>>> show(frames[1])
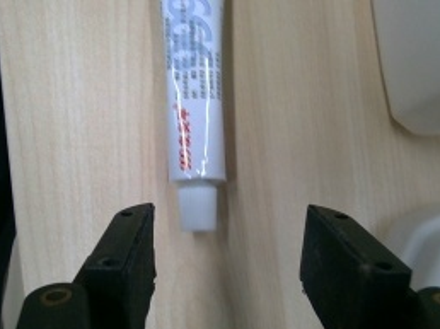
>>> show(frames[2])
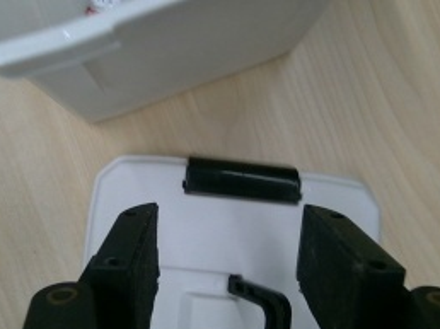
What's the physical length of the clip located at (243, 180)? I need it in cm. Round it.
Roughly 7 cm

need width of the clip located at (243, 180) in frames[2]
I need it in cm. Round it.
Roughly 2 cm

